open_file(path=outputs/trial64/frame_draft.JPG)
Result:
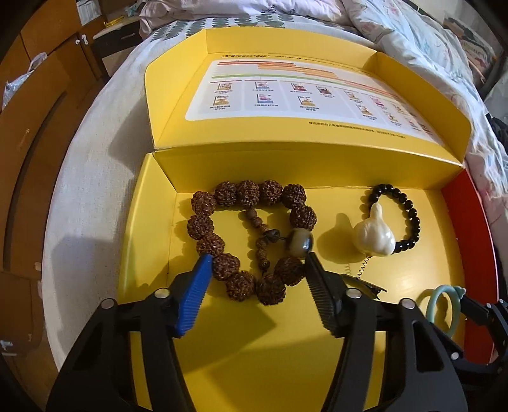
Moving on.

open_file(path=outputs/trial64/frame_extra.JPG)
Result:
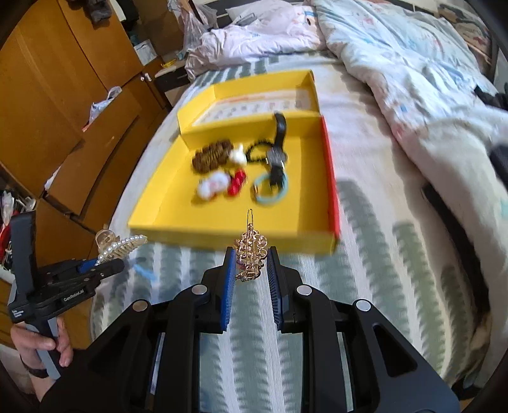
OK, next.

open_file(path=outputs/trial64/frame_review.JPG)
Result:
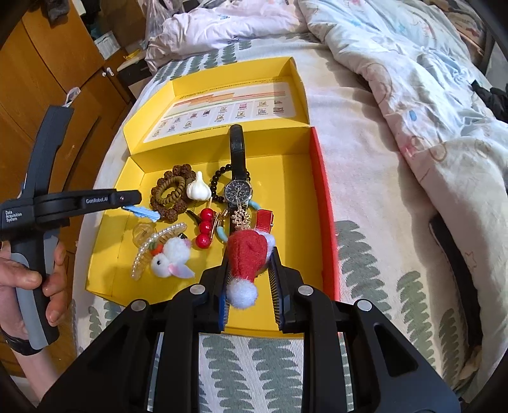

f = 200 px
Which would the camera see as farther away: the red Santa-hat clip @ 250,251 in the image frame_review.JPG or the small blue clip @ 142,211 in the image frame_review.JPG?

The small blue clip

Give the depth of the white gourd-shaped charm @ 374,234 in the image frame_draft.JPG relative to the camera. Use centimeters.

About 11.4 cm

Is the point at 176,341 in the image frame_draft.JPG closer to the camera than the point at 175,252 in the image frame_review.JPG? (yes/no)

Yes

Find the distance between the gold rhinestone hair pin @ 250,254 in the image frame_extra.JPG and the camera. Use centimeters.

About 12.6 cm

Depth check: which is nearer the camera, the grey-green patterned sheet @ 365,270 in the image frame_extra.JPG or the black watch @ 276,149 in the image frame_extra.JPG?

The grey-green patterned sheet

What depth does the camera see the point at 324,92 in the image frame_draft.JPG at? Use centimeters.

About 16.4 cm

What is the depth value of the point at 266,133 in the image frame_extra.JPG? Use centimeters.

About 39.4 cm

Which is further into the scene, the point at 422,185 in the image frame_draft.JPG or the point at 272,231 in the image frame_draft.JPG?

The point at 422,185 in the image frame_draft.JPG

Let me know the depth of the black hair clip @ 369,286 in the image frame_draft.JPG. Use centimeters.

About 12.2 cm

